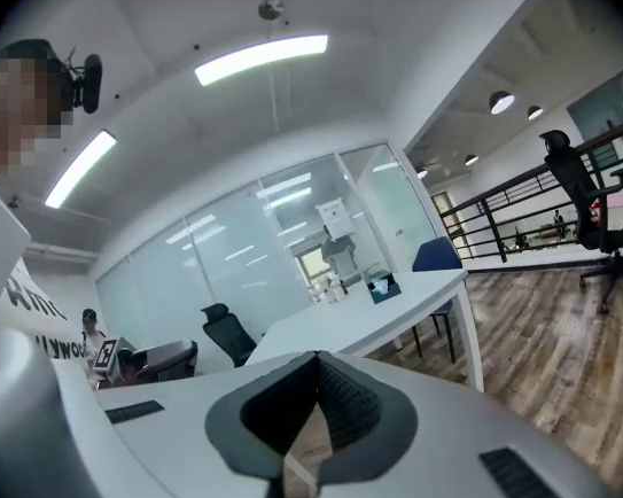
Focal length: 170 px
1. For this photo, is the surface at (457, 173) or the surface at (426, 278) closer to the camera?
The surface at (426, 278).
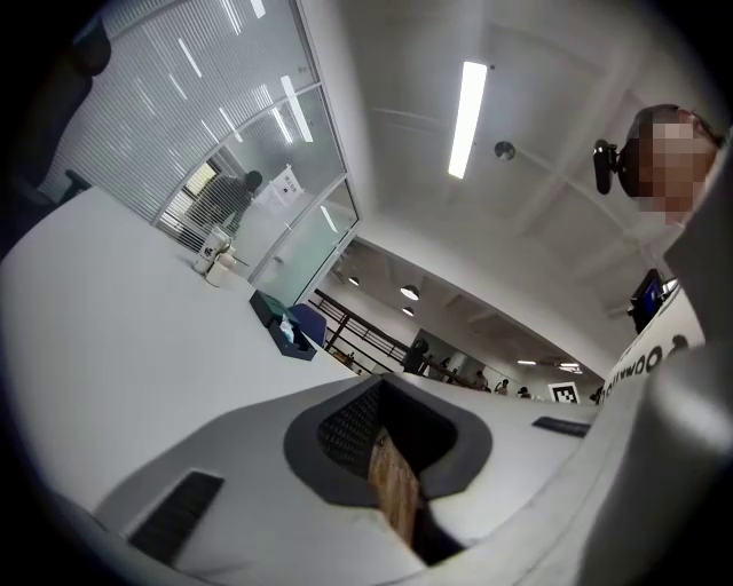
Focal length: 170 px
2. For this photo, is the surface at (317, 248) or the surface at (316, 134) closer to the camera?
The surface at (316, 134).
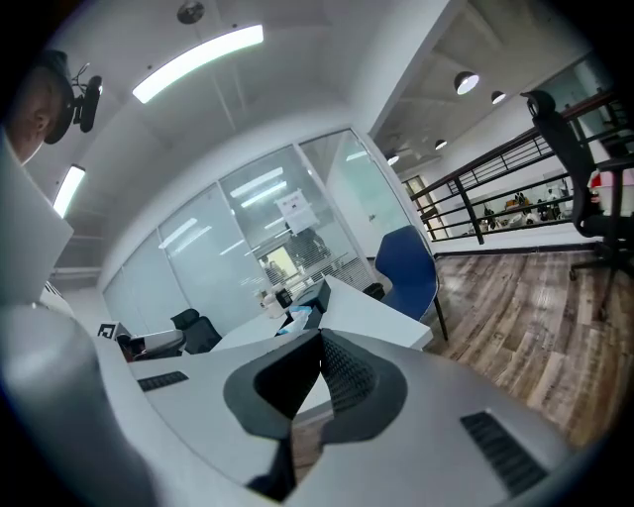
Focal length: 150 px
3. For this photo, is the surface at (252, 337) or the surface at (351, 323) closer to the camera?
The surface at (351, 323).
